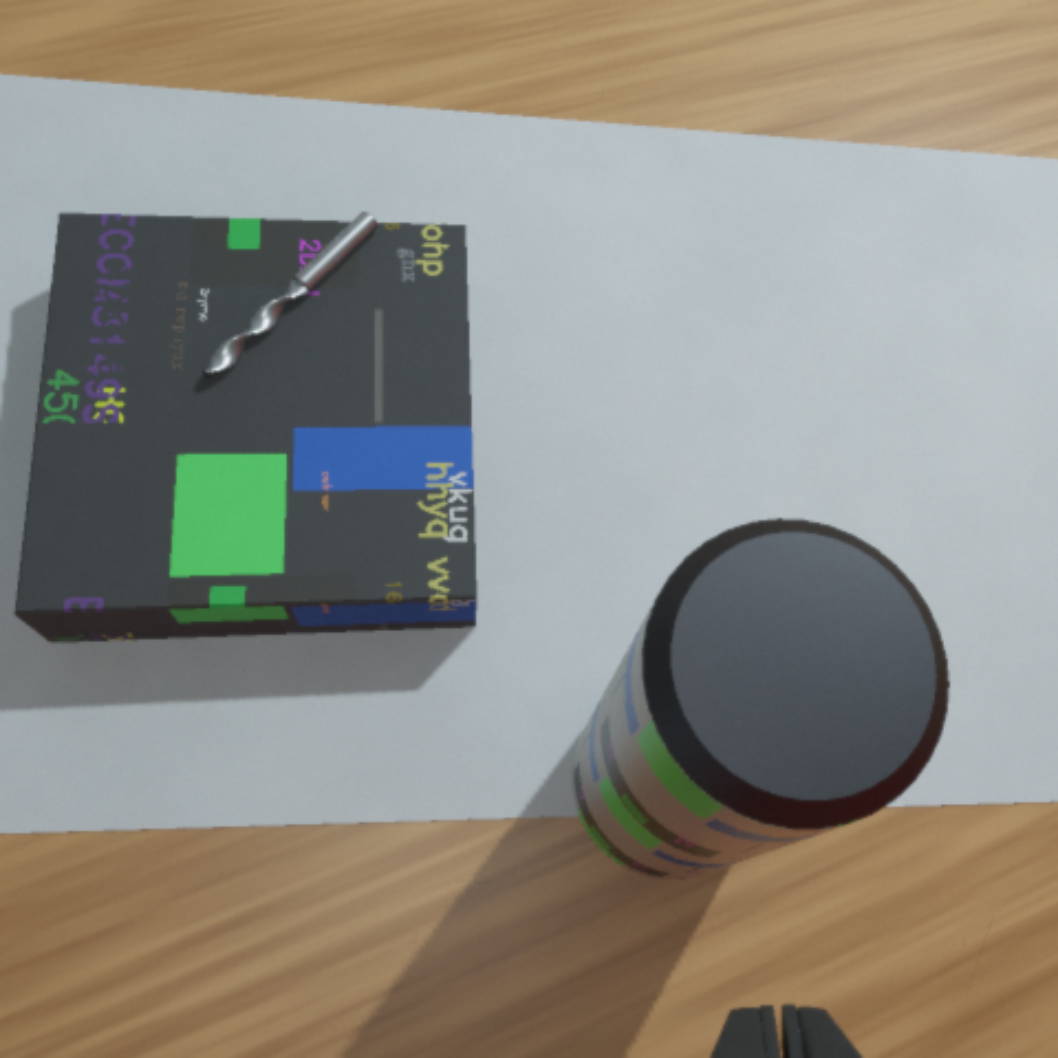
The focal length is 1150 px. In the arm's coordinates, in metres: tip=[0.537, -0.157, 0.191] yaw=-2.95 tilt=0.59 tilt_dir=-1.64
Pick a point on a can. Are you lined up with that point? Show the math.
Can: pixel (761, 702)
Spot straight below the gripper: (579, 983)
Gap right in the image ≈ 0.015 m
Gap up in the image ≈ 0.045 m
Image right, in the arm's axes = (cos(yaw), sin(yaw)) = (cos(-2.95), sin(-2.95)) = (-0.982, -0.190)
Image up, in the arm's axes = (-sin(yaw), cos(yaw)) = (0.190, -0.982)
Move = gap right × image right + gap up × image up = 0.015 × (-0.982, -0.190) + 0.045 × (0.190, -0.982) = (-0.006, -0.047) m
New position = tip + move = (0.537, -0.157) + (-0.006, -0.047) = (0.531, -0.204) m
Length of the move = √((-0.006)² + (-0.047)²) = 0.047 m
Lined up (within 0.02 m)? 0.047 ≥ 0.02, so no
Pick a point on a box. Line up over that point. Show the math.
Box: pixel (258, 448)
Spot straight below the gripper: (579, 983)
Gap right in the image ≈ -0.089 m
Gap up in the image ≈ 0.129 m
Image right, in the arm's axes = (cos(yaw), sin(yaw)) = (cos(-2.95), sin(-2.95)) = (-0.982, -0.190)
Image up, in the arm's axes = (-sin(yaw), cos(yaw)) = (0.190, -0.982)
Move = gap right × image right + gap up × image up = -0.089 × (-0.982, -0.190) + 0.129 × (0.190, -0.982) = (0.112, -0.110) m
New position = tip + move = (0.537, -0.157) + (0.112, -0.110) = (0.649, -0.267) m
Length of the move = √(0.112² + (-0.110)²) = 0.157 m
Lined up to begin with (within 0.02 m)? 0.157 ≥ 0.02, so no
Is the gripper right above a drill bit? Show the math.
Drill bit: pixel (294, 289)
Spot straight below the gripper: (579, 983)
Gap right in the image ≈ -0.084 m
Gap up in the image ≈ 0.174 m
Image right, in the arm's axes = (cos(yaw), sin(yaw)) = (cos(-2.95), sin(-2.95)) = (-0.982, -0.190)
Image up, in the arm's axes = (-sin(yaw), cos(yaw)) = (0.190, -0.982)
Move = gap right × image right + gap up × image up = -0.084 × (-0.982, -0.190) + 0.174 × (0.190, -0.982) = (0.116, -0.155) m
New position = tip + move = (0.537, -0.157) + (0.116, -0.155) = (0.653, -0.312) m
Length of the move = √(0.116² + (-0.155)²) = 0.194 m
Lined up (within 0.02 m)? 0.194 ≥ 0.02, so no
